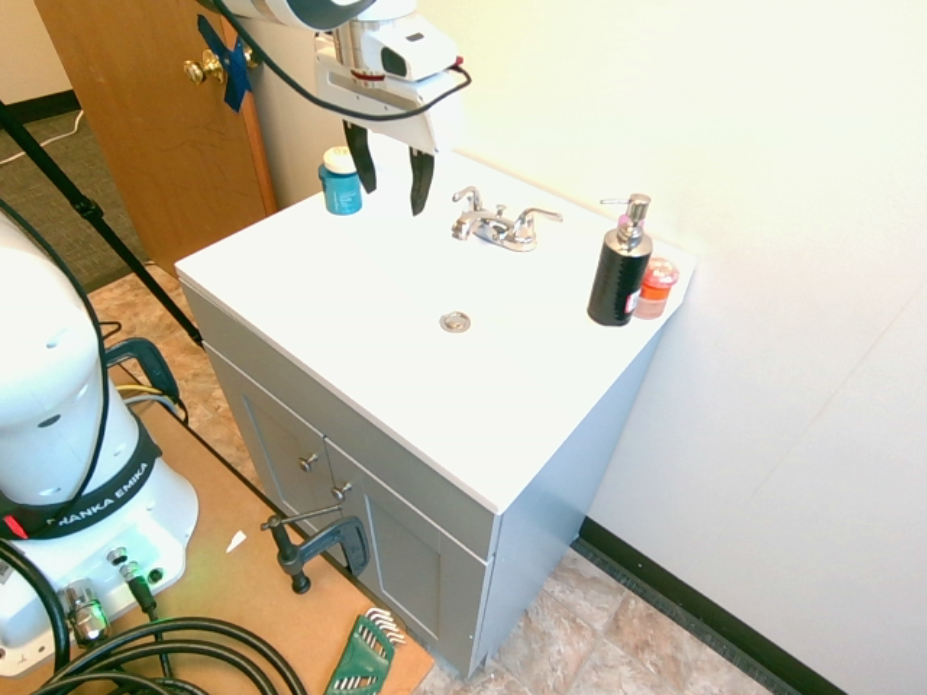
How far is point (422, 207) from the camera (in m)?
0.690
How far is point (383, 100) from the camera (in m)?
0.609
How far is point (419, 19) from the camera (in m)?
0.571
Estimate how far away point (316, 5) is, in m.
0.459
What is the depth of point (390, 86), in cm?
59.4
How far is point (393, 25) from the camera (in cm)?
54.7
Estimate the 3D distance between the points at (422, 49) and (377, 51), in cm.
4.5
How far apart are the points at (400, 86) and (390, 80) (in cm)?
1.1
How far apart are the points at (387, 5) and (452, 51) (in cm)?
7.3
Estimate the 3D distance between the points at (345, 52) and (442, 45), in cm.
9.9
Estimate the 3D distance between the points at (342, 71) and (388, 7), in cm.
11.4
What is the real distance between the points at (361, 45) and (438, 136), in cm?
11.1
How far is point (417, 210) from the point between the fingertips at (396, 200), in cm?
5.1
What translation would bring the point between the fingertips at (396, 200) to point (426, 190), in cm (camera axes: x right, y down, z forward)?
4.1, 0.0, -4.5
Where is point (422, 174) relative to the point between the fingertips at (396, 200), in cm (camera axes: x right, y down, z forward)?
3.8, -1.2, -7.1
